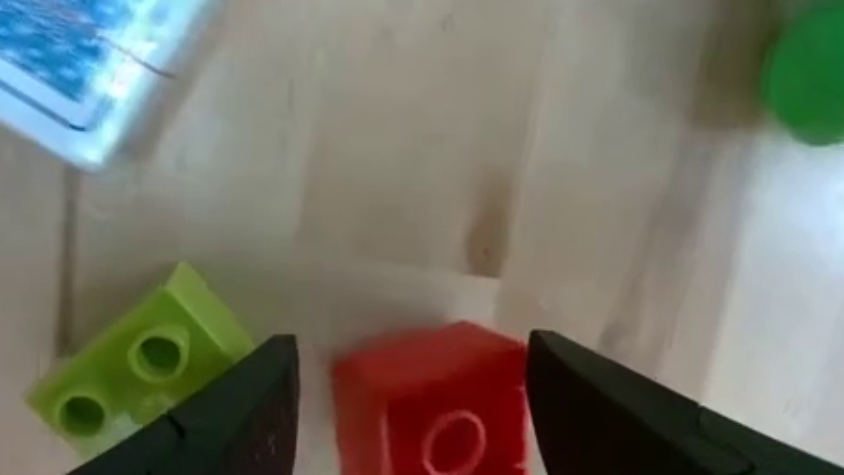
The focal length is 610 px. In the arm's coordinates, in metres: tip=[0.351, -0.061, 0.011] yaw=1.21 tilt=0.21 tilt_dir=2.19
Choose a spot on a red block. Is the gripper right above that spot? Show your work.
Red block: at (430, 397)
Going straight down, the gripper lands at: (424, 367)
Gap right in the picture: about 0.000 m
Gap up in the picture: about -0.003 m
Picture right, in the arm's axes = (cos(yaw), sin(yaw)) = (cos(1.21), sin(1.21)) = (0.353, 0.936)
Picture up, in the arm's axes = (-sin(yaw), cos(yaw)) = (-0.936, 0.353)
Move = gap right * picture right + gap up * picture up = 0.000 * (0.353, 0.936) + (-0.003) * (-0.936, 0.353) = (0.003, -0.001) m
Goal = tip + move = (0.351, -0.061) + (0.003, -0.001) = (0.354, -0.062) m
Length of the move = sqrt(0.003^2 + (-0.001)^2) = 0.003 m
Lined up (within 0.02 m)? 0.003 < 0.02, so yes
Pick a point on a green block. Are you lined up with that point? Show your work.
Green block: at (179, 340)
Going straight down, the gripper lands at: (424, 367)
Gap right in the picture: about -0.042 m
Gap up in the picture: about 0.007 m
Picture right, in the arm's axes = (cos(yaw), sin(yaw)) = (cos(1.21), sin(1.21)) = (0.353, 0.936)
Picture up, in the arm's axes = (-sin(yaw), cos(yaw)) = (-0.936, 0.353)
Move = gap right * picture right + gap up * picture up = -0.042 * (0.353, 0.936) + 0.007 * (-0.936, 0.353) = (-0.021, -0.037) m
Goal = tip + move = (0.351, -0.061) + (-0.021, -0.037) = (0.330, -0.098) m
Length of the move = sqrt((-0.021)^2 + (-0.037)^2) = 0.043 m
Lined up (within 0.02 m)? 0.043 >= 0.02, so no
